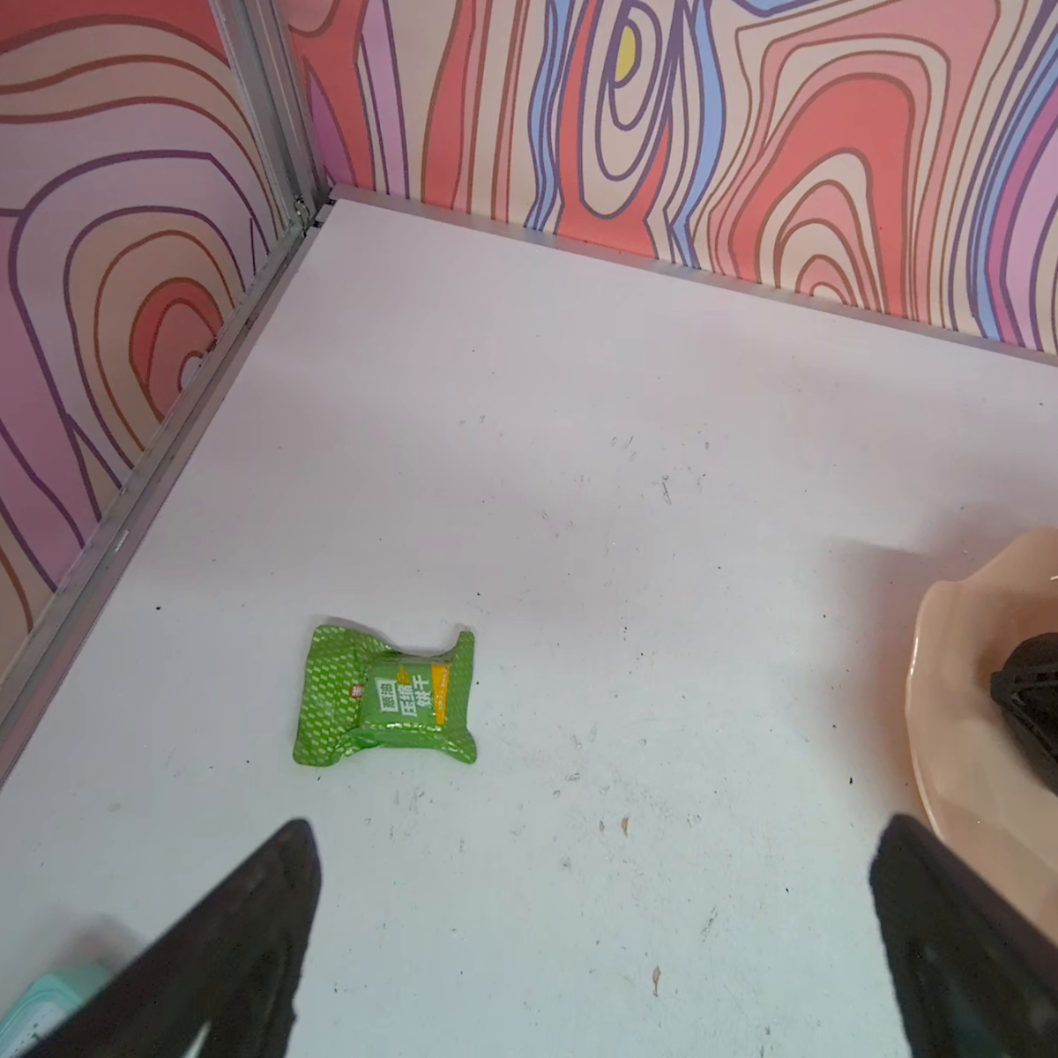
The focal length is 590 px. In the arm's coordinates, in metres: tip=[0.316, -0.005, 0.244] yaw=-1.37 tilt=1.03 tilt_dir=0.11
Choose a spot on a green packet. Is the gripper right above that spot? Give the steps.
Green packet: pixel (384, 697)
Where the gripper would land: (517, 897)
Offset right in the picture ≈ -0.074 m
Offset up in the picture ≈ 0.084 m
Picture right, in the arm's axes = (cos(yaw), sin(yaw)) = (cos(-1.37), sin(-1.37)) = (0.199, -0.980)
Picture up, in the arm's axes = (-sin(yaw), cos(yaw)) = (0.980, 0.199)
Move = offset right · picture right + offset up · picture up = -0.074 · (0.199, -0.980) + 0.084 · (0.980, 0.199) = (0.068, 0.089) m
Goal = tip + move = (0.316, -0.005) + (0.068, 0.089) = (0.384, 0.084) m
Length of the move = √(0.068² + 0.089²) = 0.112 m
Lined up (within 0.02 m)? 0.112 ≥ 0.02, so no
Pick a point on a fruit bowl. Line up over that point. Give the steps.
Fruit bowl: pixel (951, 659)
Where the gripper would land: (517, 897)
Offset right in the picture ≈ 0.249 m
Offset up in the picture ≈ 0.110 m
Picture right, in the arm's axes = (cos(yaw), sin(yaw)) = (cos(-1.37), sin(-1.37)) = (0.199, -0.980)
Picture up, in the arm's axes = (-sin(yaw), cos(yaw)) = (0.980, 0.199)
Move = offset right · picture right + offset up · picture up = 0.249 · (0.199, -0.980) + 0.110 · (0.980, 0.199) = (0.157, -0.222) m
Goal = tip + move = (0.316, -0.005) + (0.157, -0.222) = (0.473, -0.227) m
Length of the move = √(0.157² + (-0.222)²) = 0.272 m
Lined up before the move (within 0.02 m)? 0.272 ≥ 0.02, so no
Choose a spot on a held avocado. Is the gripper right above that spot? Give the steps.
Held avocado: pixel (1046, 651)
Where the gripper would land: (517, 897)
Offset right in the picture ≈ 0.296 m
Offset up in the picture ≈ 0.109 m
Picture right, in the arm's axes = (cos(yaw), sin(yaw)) = (cos(-1.37), sin(-1.37)) = (0.199, -0.980)
Picture up, in the arm's axes = (-sin(yaw), cos(yaw)) = (0.980, 0.199)
Move = offset right · picture right + offset up · picture up = 0.296 · (0.199, -0.980) + 0.109 · (0.980, 0.199) = (0.166, -0.268) m
Goal = tip + move = (0.316, -0.005) + (0.166, -0.268) = (0.482, -0.273) m
Length of the move = √(0.166² + (-0.268)²) = 0.315 m
Lined up (within 0.02 m)? 0.315 ≥ 0.02, so no
